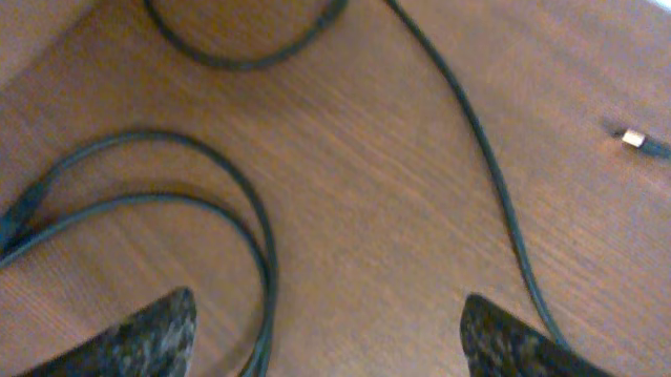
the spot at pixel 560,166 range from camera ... 23.2 cm.
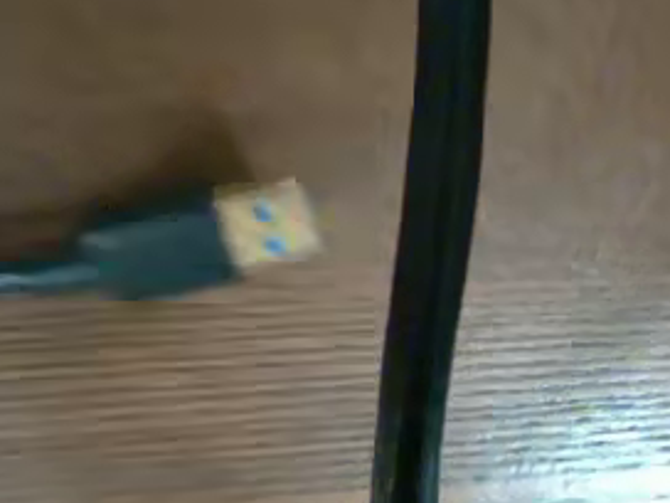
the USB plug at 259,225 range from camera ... 12.6 cm.
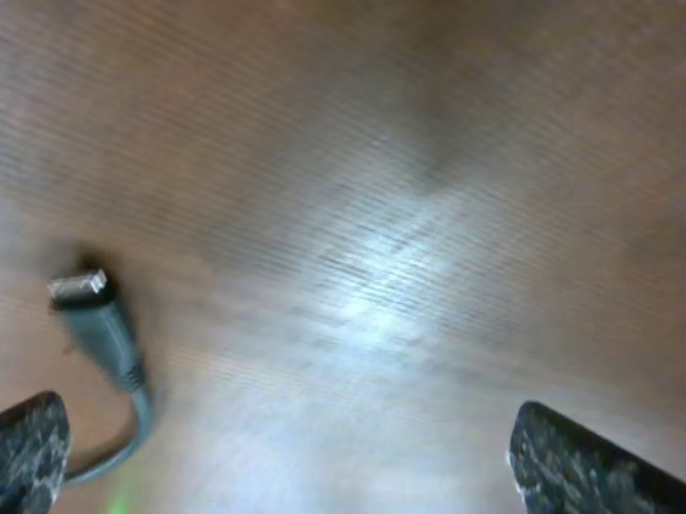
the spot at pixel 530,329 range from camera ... 14.3 cm.
